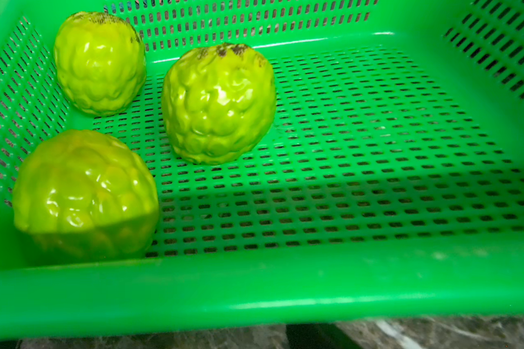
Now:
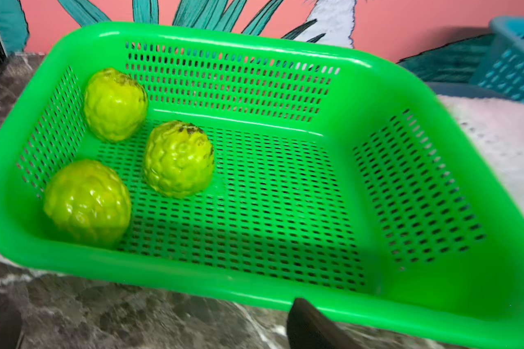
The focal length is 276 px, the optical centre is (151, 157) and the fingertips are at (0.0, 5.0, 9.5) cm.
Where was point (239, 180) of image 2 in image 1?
[297, 116]
